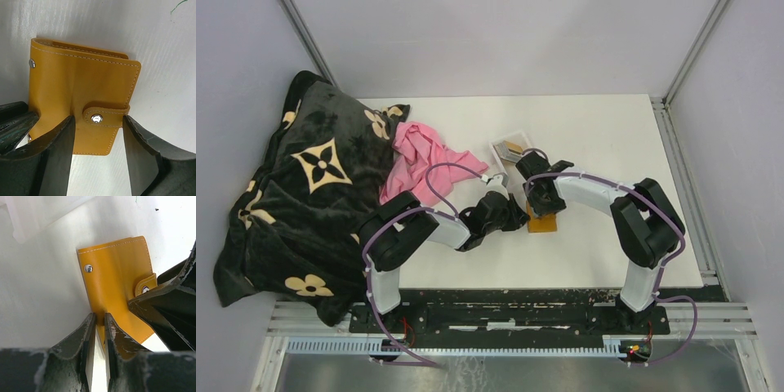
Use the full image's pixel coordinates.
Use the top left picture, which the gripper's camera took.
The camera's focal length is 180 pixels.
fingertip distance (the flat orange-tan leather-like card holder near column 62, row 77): 1.8 inches.
